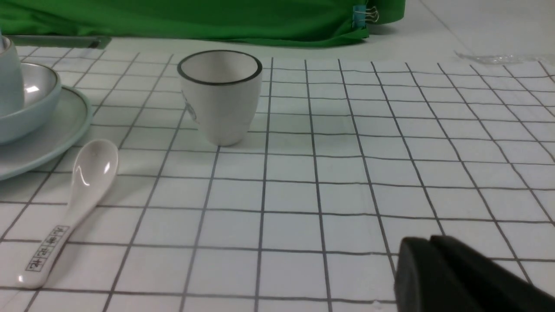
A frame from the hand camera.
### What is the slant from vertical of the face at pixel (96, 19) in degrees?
14

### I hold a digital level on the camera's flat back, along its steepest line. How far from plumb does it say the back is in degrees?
37

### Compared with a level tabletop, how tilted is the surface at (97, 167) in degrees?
31

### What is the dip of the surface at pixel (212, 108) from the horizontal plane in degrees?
79

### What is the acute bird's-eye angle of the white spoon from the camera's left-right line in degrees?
90

